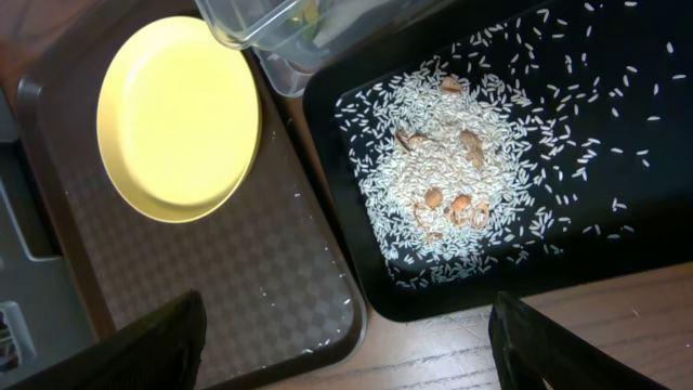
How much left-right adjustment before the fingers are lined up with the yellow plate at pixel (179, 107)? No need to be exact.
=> left: 16 centimeters
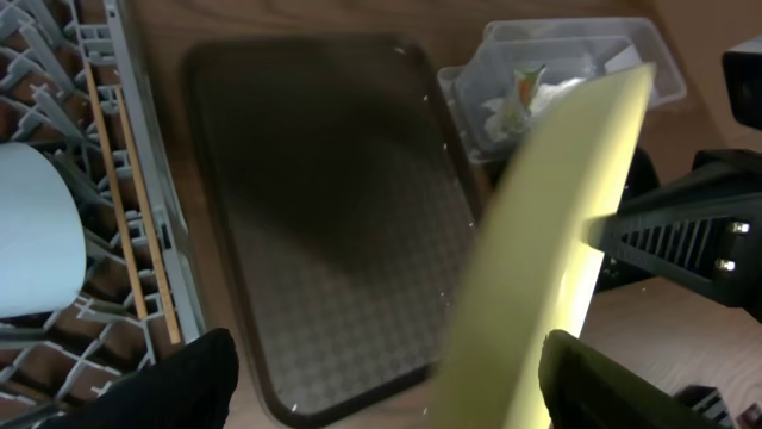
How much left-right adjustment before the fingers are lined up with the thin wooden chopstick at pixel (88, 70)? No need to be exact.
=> left: 27 centimeters
